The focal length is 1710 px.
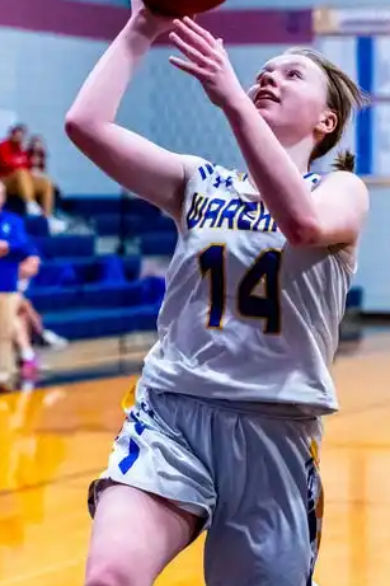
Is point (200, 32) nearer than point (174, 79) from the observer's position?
Yes

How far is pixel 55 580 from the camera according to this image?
22.0ft

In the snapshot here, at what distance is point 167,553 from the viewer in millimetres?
3385

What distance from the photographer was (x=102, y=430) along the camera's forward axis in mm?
11086

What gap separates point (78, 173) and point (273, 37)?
11.0ft

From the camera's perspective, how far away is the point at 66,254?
1827 cm

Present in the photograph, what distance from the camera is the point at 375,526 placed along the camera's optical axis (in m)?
7.86

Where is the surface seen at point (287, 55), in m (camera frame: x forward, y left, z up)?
(3.78, -0.20, 0.52)

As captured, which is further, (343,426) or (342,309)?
(343,426)

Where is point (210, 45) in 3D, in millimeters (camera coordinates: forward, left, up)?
(3426, -30, 494)

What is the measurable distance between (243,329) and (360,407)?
902cm

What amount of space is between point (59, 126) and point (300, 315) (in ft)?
55.0

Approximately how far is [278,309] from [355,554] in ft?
12.6

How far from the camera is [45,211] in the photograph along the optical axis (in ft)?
60.7

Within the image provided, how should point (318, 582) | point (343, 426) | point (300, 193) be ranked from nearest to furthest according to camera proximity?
point (300, 193), point (318, 582), point (343, 426)

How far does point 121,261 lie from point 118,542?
50.5 ft

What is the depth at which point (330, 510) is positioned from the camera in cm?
830

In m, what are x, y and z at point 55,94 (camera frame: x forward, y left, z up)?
(20.06, 1.63, 2.32)

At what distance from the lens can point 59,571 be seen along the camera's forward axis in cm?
686

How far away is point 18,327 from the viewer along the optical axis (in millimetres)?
14318

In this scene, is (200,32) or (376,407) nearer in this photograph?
(200,32)

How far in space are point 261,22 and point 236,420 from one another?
1869 cm

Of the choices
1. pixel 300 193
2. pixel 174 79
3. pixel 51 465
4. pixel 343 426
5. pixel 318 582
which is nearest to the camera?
pixel 300 193
